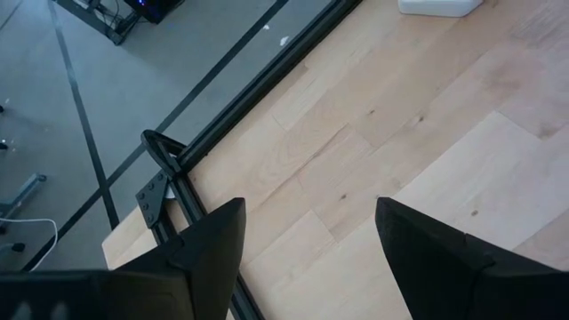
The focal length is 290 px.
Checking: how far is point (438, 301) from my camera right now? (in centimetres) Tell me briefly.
About 7.0 cm from the camera.

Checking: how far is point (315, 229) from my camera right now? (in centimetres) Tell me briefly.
About 30.8 cm from the camera.

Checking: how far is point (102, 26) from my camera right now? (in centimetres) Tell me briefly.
About 223.1 cm from the camera.

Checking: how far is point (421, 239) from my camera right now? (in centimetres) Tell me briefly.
About 7.6 cm from the camera.

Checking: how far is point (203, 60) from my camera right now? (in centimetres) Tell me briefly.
About 178.2 cm from the camera.

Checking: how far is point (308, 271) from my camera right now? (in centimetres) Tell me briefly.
About 29.9 cm from the camera.

